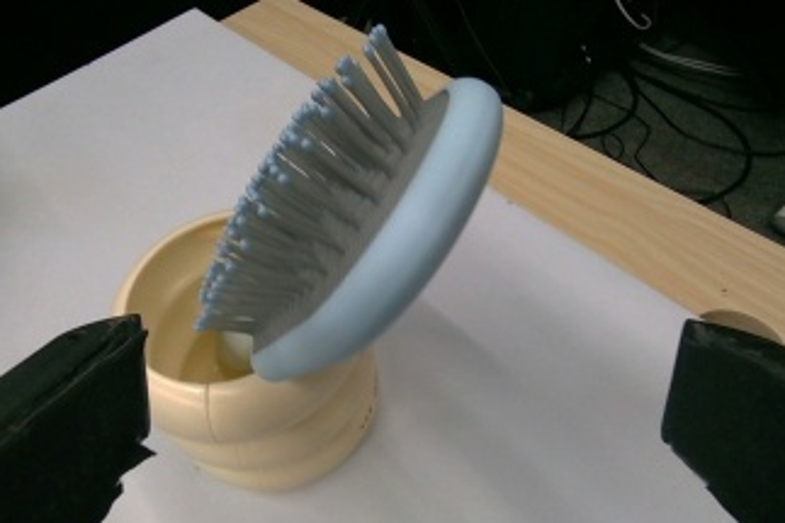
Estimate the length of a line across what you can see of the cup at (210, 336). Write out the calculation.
Actual size ~ 12.3 cm
Endpoints: (137, 267), (341, 462)
Size in the image = sqrt((341 - 137)**2 + (462 - 267)**2) = 282 px
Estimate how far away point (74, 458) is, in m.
0.07
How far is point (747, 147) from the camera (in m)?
1.26
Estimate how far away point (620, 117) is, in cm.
137.8
